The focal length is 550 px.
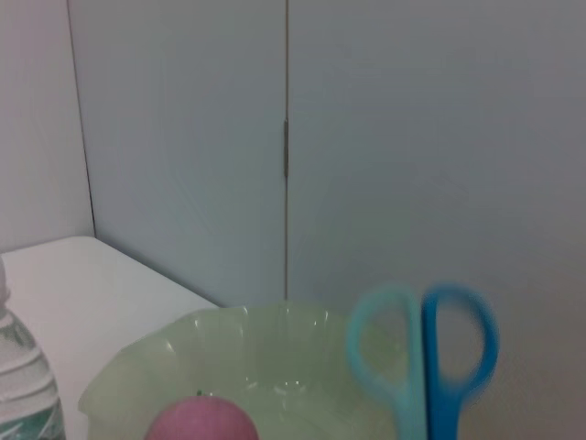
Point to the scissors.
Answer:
(425, 362)

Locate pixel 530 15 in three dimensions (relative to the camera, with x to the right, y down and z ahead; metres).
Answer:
(0.119, -0.106, 0.289)

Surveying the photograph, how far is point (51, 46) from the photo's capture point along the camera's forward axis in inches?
26.23

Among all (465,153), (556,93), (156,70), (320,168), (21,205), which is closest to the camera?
(556,93)

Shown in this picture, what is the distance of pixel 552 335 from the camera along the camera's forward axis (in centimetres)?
31.7

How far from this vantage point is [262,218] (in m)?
0.486

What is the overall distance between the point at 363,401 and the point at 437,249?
12.2cm

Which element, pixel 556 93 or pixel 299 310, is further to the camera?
pixel 299 310

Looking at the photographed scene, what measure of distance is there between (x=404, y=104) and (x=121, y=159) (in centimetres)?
41.0

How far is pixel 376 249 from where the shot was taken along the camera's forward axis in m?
0.398

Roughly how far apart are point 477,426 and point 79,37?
1.952ft

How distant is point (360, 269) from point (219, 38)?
0.232 meters

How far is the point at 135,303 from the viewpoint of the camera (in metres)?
0.576

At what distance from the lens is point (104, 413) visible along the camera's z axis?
0.340 meters

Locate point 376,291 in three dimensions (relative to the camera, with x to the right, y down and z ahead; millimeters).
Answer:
(57, 52, 406)

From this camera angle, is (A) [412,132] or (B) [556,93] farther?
(A) [412,132]

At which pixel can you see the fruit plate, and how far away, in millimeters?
[137, 385], 378 millimeters

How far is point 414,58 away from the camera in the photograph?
34.3 cm

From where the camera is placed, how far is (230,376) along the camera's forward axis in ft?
1.405
